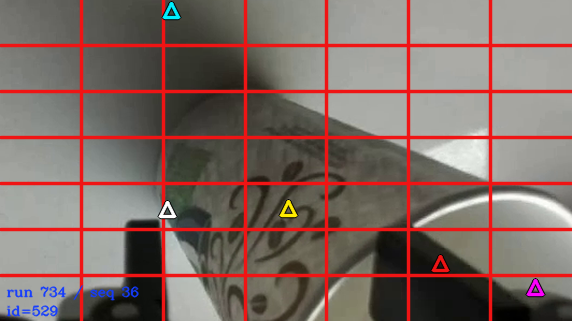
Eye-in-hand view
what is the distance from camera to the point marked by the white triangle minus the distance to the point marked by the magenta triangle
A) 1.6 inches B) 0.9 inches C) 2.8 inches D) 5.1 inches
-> A
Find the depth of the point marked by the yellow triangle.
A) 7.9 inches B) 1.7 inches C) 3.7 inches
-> A
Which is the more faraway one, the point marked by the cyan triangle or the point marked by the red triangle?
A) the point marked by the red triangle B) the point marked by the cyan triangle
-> B
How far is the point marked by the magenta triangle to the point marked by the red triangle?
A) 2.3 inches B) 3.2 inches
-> B
